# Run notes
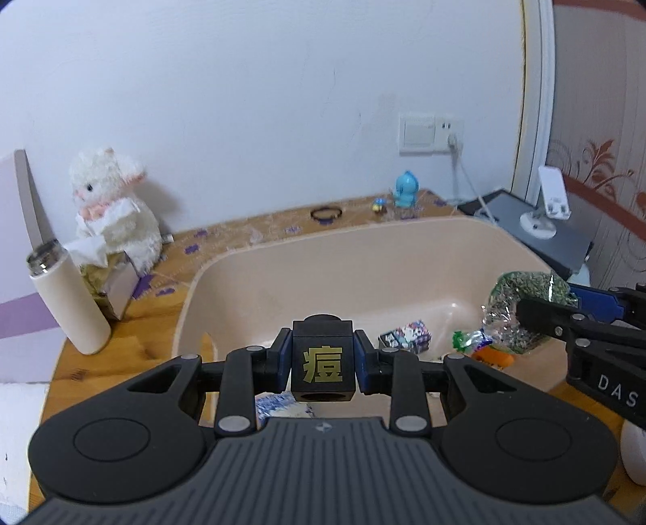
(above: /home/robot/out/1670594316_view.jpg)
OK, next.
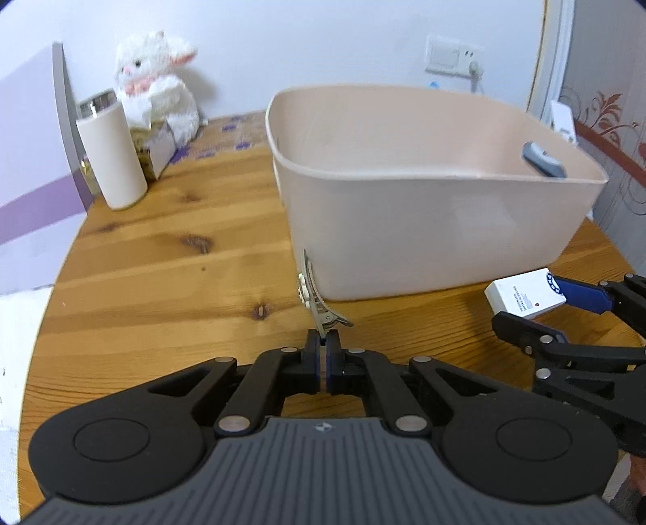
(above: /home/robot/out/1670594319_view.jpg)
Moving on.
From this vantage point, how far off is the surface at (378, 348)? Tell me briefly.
Roughly 20.5 centimeters from the viewpoint.
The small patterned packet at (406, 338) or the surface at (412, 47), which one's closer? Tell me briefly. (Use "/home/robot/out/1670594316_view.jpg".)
Going with the small patterned packet at (406, 338).
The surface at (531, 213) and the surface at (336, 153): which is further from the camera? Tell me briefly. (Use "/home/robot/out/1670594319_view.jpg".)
The surface at (336, 153), by depth.
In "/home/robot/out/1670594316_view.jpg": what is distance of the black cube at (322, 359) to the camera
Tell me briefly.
Roughly 12.6 centimeters from the viewpoint.
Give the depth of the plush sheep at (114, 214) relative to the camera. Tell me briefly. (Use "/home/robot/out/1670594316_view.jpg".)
That's 38.1 centimeters.
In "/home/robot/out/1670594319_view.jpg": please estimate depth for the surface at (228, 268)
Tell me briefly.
About 25.9 centimeters.
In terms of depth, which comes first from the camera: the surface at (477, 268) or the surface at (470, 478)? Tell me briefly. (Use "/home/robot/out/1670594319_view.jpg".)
The surface at (470, 478) is closer to the camera.
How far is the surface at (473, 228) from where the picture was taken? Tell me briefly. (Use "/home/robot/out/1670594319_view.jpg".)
Roughly 17.5 centimeters from the viewpoint.
